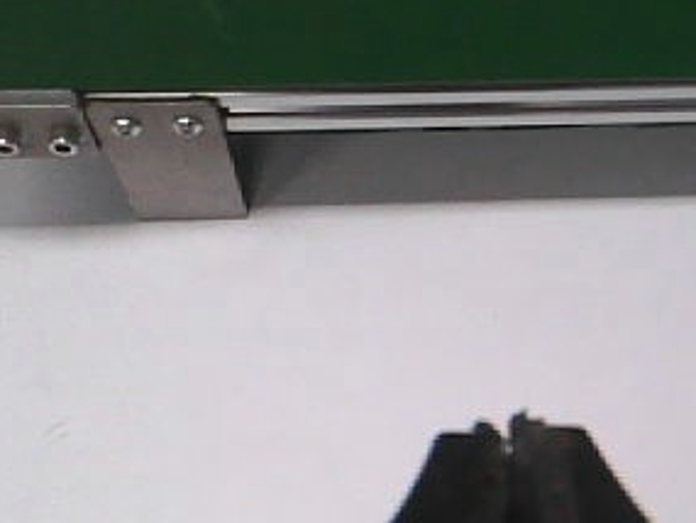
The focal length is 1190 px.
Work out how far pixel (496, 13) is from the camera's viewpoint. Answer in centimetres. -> 31.9cm.
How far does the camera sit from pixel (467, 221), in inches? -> 14.6in.
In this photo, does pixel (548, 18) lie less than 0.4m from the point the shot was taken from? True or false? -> True.
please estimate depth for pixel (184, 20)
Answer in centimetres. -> 32.3cm.
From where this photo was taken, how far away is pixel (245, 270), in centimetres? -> 36.9cm.
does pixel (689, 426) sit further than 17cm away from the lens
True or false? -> True.
